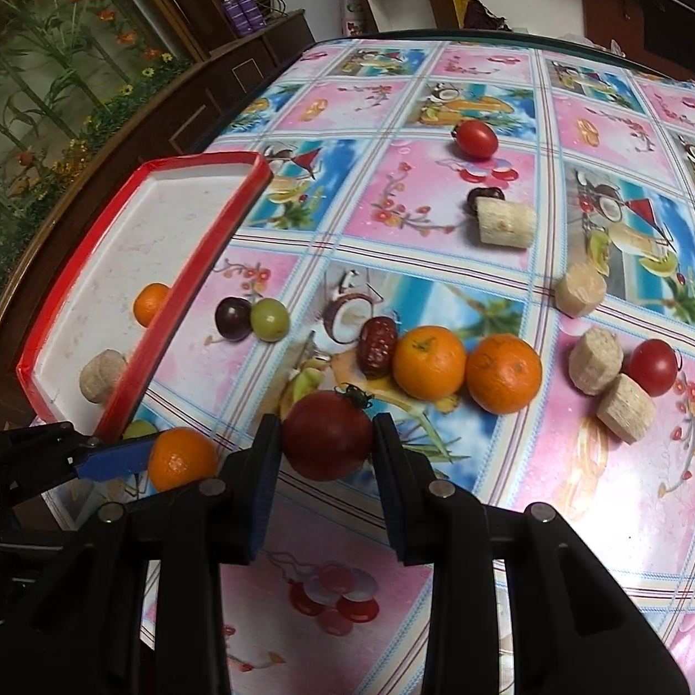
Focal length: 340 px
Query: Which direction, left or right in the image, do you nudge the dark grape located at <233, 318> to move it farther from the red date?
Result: left
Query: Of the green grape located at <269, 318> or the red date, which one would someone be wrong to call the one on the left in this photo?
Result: the red date
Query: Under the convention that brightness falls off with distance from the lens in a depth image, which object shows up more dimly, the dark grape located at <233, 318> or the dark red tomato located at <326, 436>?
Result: the dark grape
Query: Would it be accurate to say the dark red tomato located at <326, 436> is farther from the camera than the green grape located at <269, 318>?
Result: no
